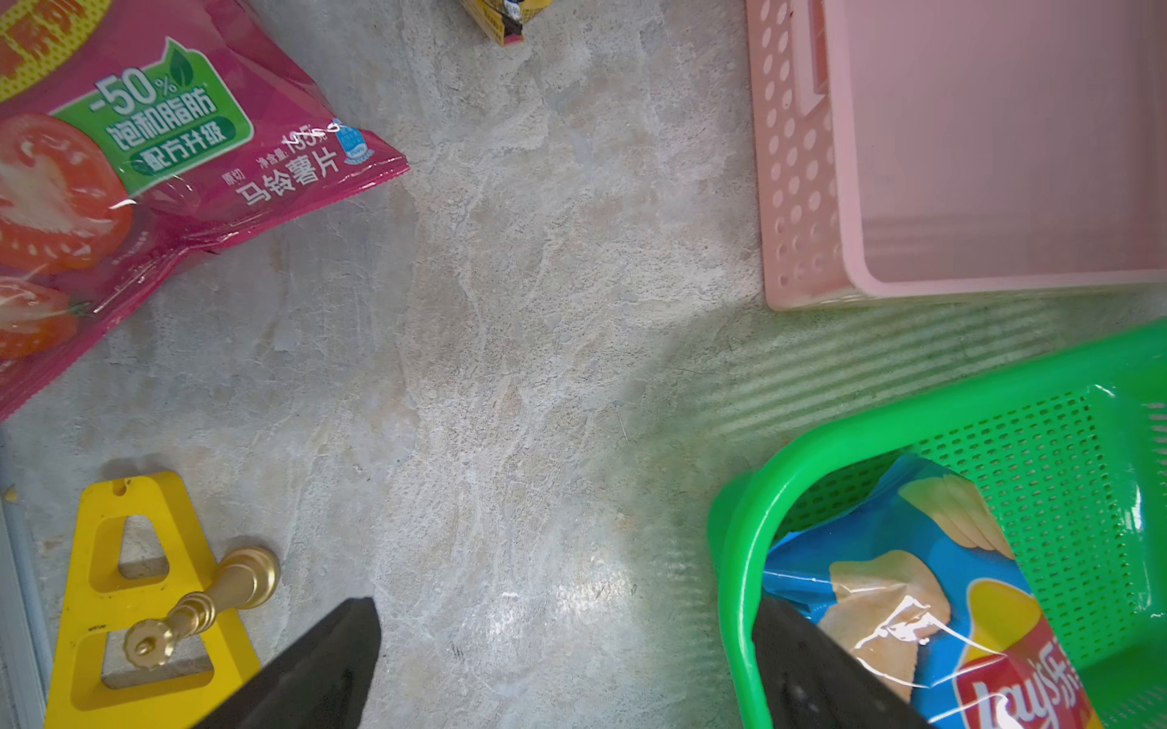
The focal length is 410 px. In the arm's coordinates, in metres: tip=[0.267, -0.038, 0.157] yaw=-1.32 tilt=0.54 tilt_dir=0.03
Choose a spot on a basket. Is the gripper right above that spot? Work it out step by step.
Basket: at (740, 517)
Spot straight below the gripper: (537, 484)
Error right in the image ≈ 0.074 m
Error up in the image ≈ 0.003 m
Image right, in the arm's axes = (cos(yaw), sin(yaw)) = (cos(-1.32), sin(-1.32)) = (0.248, -0.969)
Image up, in the arm's axes = (-sin(yaw), cos(yaw)) = (0.969, 0.248)
Move = error right × image right + error up × image up = 0.074 × (0.248, -0.969) + 0.003 × (0.969, 0.248) = (0.021, -0.071) m
Goal = tip + move = (0.267, -0.038) + (0.021, -0.071) = (0.288, -0.109) m
Distance to move = √(0.021² + (-0.071)²) = 0.074 m
Lined up (within 0.02 m)? 0.074 ≥ 0.02, so no
